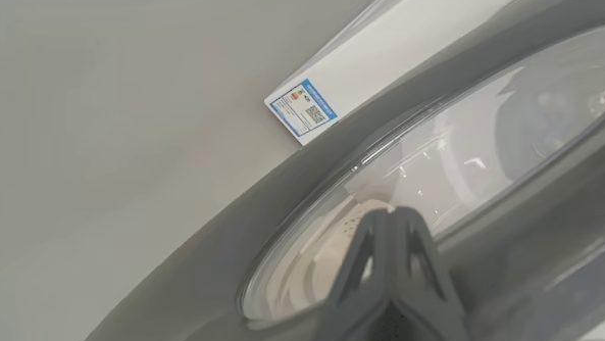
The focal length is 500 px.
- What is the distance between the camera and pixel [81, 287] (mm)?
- 596 millimeters
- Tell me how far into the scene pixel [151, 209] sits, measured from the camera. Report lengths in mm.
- 657 millimeters
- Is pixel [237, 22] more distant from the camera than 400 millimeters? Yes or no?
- yes
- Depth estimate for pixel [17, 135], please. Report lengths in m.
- 0.604 meters
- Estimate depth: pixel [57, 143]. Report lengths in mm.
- 621 millimeters
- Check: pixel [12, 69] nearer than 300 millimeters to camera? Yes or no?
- no
